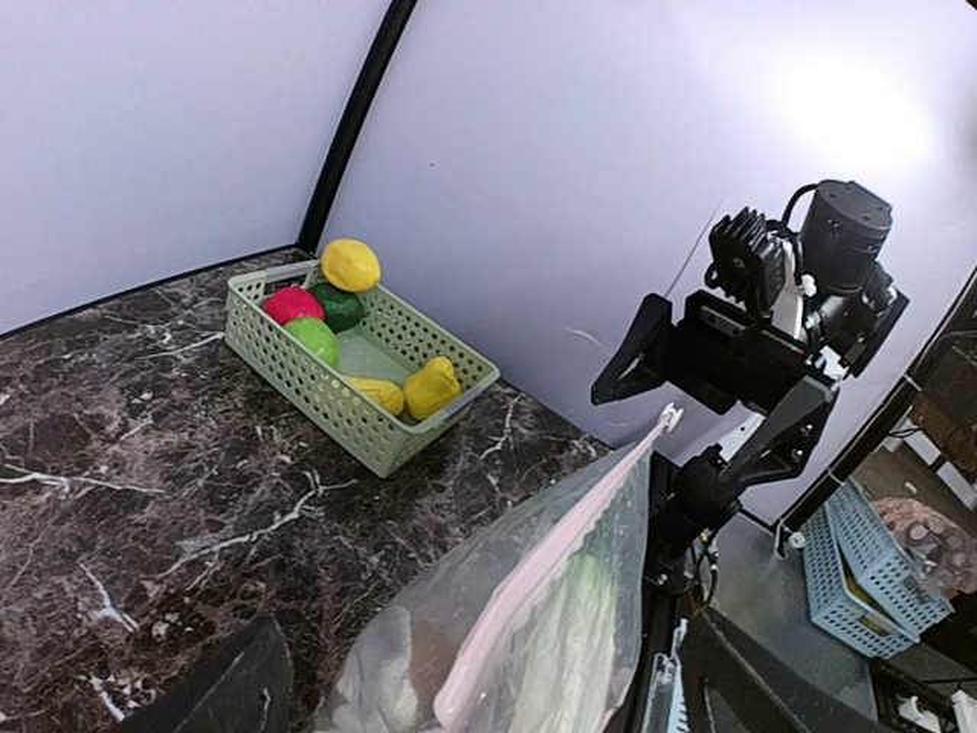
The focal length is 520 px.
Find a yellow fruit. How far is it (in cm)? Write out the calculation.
Pixel: (351, 266)
Endpoints: (351, 240), (351, 292)
Apparent span = 292 − 240 = 52 px
Physical span ≈ 6.9 cm
Depth = focal length × physical span / apparent span = 520 × 6.9 / 52 = 69.0 cm
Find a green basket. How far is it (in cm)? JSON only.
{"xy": [394, 339], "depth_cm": 70.9}
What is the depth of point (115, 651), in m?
0.27
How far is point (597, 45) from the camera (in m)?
0.66
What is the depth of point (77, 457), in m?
0.37
